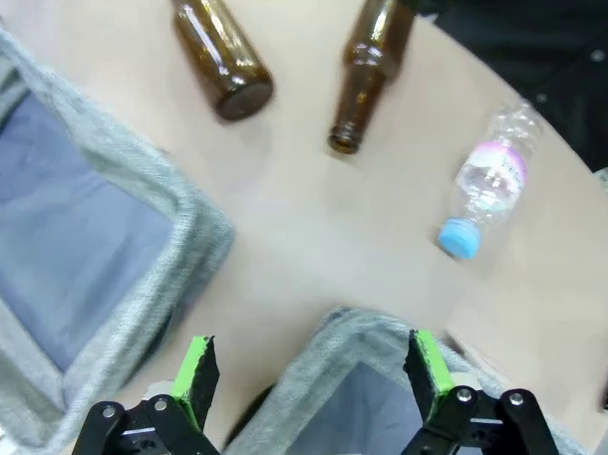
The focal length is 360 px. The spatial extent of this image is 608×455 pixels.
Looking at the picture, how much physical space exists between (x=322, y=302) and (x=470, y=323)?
5.31 inches

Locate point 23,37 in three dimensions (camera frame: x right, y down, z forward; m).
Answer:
(-0.332, -0.230, 0.288)

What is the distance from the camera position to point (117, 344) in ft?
0.532

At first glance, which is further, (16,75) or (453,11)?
(453,11)

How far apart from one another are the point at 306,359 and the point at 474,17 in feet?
1.346

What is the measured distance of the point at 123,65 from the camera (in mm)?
293

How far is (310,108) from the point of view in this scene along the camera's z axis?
0.304 metres

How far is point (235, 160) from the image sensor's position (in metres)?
0.288

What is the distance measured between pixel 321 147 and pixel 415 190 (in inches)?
3.49

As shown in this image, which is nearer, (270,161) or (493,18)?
(270,161)

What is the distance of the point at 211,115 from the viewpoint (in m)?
0.292

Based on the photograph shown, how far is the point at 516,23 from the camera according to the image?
30.5 cm

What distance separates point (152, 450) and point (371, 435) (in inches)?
8.66

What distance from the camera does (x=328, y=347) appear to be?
0.185 metres

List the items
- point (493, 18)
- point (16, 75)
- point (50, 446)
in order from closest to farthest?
1. point (50, 446)
2. point (16, 75)
3. point (493, 18)

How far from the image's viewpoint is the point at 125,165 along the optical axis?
182 millimetres

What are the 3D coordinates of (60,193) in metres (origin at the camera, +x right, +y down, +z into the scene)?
(-0.212, -0.031, 0.262)

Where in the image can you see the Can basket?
(357,342)
